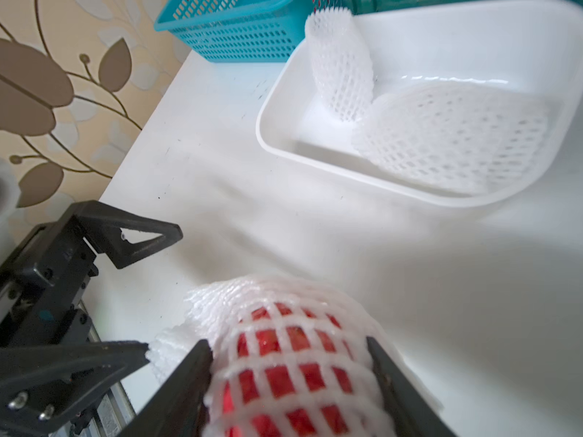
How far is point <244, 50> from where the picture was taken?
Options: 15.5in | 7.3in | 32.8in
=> 15.5in
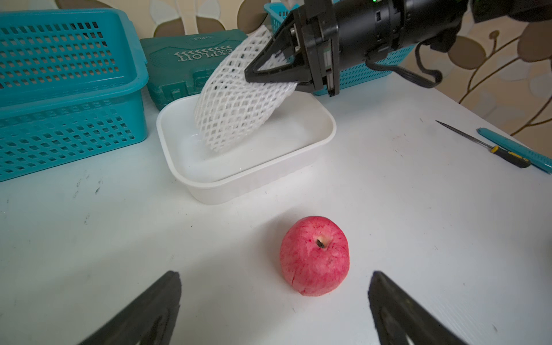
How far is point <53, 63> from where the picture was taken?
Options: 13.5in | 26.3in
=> 13.5in
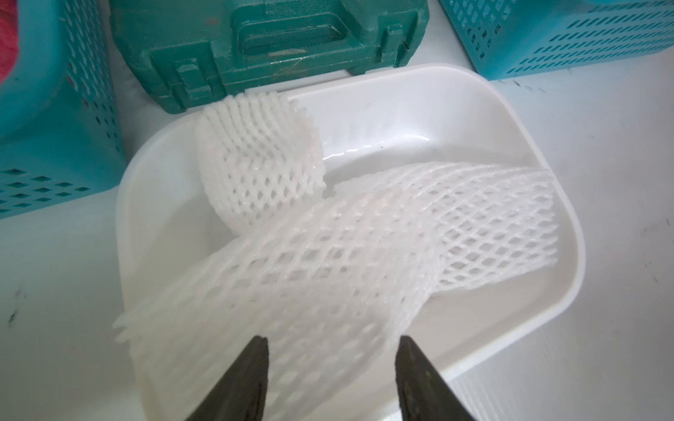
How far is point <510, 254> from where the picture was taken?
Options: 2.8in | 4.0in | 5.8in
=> 5.8in
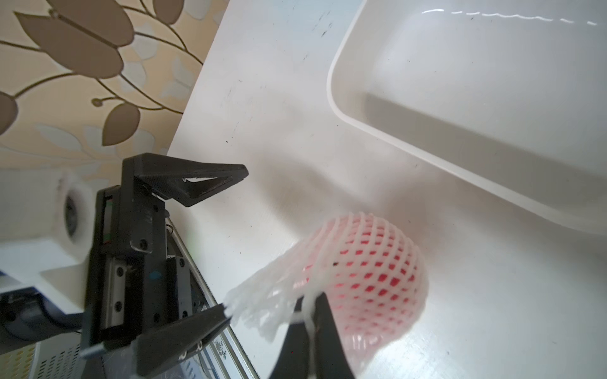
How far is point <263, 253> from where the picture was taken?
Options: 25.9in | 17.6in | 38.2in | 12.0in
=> 12.0in
